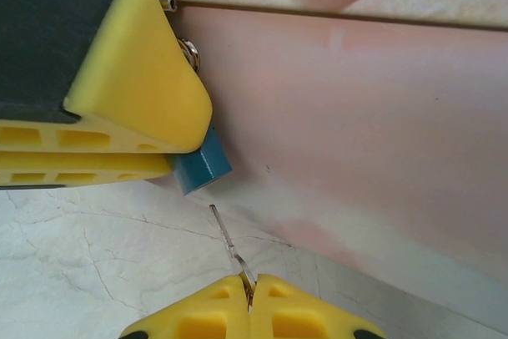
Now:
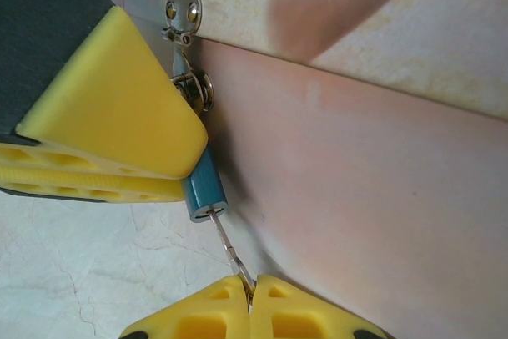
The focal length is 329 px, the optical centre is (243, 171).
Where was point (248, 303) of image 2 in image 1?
on the gripper
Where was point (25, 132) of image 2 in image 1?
moved
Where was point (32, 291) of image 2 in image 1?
out of view
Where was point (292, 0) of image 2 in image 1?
out of view
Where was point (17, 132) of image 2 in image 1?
moved
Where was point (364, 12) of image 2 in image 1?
out of view
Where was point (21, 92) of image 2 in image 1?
moved
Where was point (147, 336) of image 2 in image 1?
on the gripper
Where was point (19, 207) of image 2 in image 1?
out of view
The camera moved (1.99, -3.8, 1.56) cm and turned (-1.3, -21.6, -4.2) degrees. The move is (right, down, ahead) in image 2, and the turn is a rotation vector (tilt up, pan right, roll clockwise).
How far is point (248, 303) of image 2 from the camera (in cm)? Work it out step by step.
Same point in image 1: it moves with the camera, so can't triangulate
Depth by eye ≈ 7.7 cm
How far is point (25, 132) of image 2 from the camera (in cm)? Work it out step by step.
Same point in image 1: it moved, so can't triangulate
Depth by eye ≈ 6.2 cm
